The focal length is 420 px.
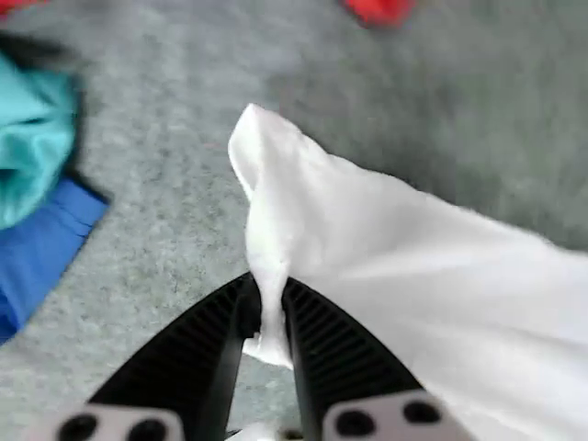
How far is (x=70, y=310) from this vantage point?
0.659 feet

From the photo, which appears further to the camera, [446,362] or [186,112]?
[446,362]

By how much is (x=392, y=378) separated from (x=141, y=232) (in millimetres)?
124

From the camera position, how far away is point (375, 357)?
9.2 centimetres

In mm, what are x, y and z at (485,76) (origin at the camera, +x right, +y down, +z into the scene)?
(69, -48, 144)

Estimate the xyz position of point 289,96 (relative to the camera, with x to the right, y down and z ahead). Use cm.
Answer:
(0.2, -4.1, 14.4)

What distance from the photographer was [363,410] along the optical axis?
7.4 cm

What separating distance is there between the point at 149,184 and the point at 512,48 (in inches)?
5.38

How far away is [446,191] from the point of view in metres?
0.166

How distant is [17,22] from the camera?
0.129m

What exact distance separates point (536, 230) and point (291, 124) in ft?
0.393

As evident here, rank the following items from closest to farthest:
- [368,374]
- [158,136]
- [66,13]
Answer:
[368,374], [66,13], [158,136]

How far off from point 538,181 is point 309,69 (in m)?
0.105

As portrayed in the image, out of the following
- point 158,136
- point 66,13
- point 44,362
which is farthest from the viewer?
point 44,362

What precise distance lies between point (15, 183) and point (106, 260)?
5.1 cm

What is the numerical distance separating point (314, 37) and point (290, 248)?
0.070 meters

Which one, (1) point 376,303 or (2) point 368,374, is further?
(1) point 376,303

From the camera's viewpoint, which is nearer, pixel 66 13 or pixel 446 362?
pixel 66 13

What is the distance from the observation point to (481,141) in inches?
6.19

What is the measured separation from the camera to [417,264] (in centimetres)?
16.2

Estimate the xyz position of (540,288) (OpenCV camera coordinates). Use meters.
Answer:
(0.104, 0.030, 0.169)

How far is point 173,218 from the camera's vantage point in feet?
0.562

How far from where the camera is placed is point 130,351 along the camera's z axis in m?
0.219
